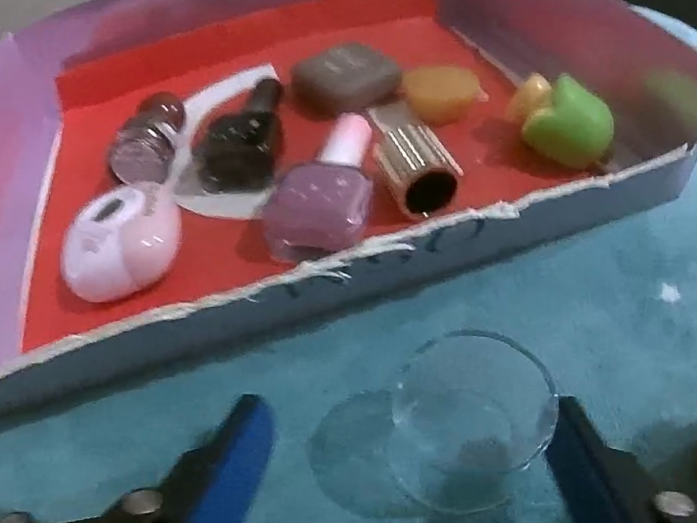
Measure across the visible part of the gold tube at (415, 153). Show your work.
Physical size ≈ 2.5 cm
Opposite edges: (382, 173), (438, 140)
Apparent size = sqrt((438 - 382)^2 + (173 - 140)^2) = 65 px
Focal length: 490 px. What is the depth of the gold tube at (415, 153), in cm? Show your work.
Distance = focal length * physical size / apparent size = 490 * 2.5 / 65 = 18.8 cm
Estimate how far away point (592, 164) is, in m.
0.208
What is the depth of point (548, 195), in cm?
14.0
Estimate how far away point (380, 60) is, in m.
0.236
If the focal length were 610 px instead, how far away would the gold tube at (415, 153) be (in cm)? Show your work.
Distance = focal length * physical size / apparent size = 610 * 2.5 / 65 = 23.5 cm
